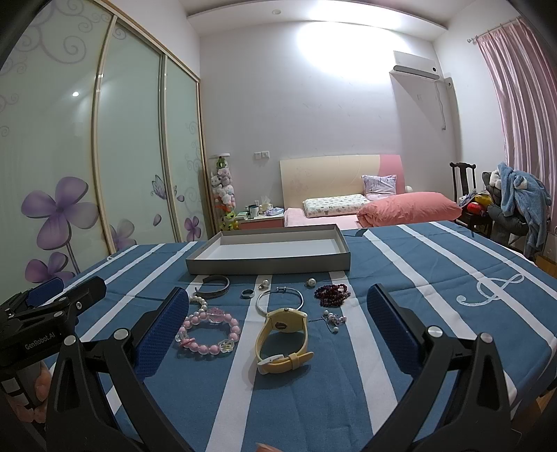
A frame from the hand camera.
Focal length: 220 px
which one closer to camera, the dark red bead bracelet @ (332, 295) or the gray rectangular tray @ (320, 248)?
dark red bead bracelet
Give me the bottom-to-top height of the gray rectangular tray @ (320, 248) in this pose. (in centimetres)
3.5
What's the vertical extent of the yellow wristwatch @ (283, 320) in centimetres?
3.2
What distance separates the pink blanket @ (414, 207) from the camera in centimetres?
119.1
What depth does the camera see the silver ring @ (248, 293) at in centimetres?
33.6
